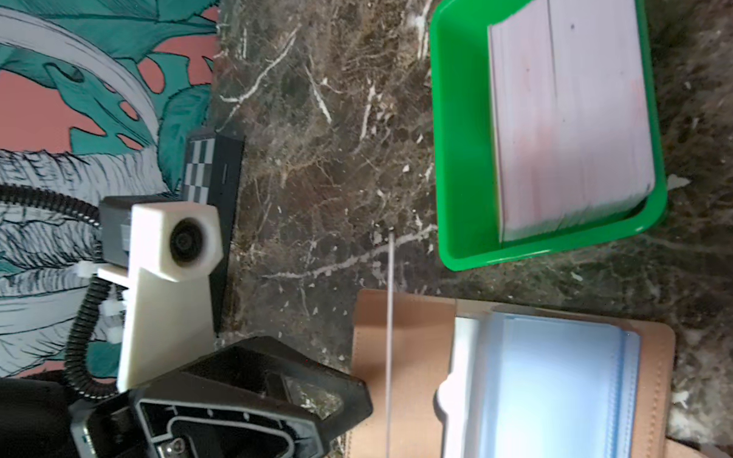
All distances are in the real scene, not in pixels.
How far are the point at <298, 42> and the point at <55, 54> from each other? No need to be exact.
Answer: 0.38 metres
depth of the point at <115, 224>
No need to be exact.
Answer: 0.18 metres
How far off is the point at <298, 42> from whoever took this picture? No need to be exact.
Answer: 0.45 metres
